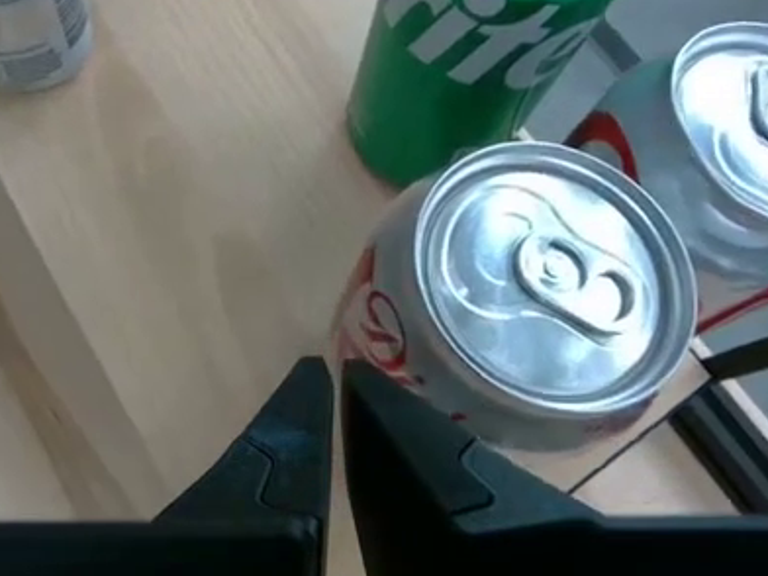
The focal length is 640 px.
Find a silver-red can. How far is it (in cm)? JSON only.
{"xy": [751, 128], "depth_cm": 13.3}
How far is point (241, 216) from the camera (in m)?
0.251
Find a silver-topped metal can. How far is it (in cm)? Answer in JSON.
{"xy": [520, 298], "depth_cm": 11.4}
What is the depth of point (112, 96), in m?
0.268
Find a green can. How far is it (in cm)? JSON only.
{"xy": [494, 0], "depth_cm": 16.5}
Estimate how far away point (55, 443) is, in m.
0.256
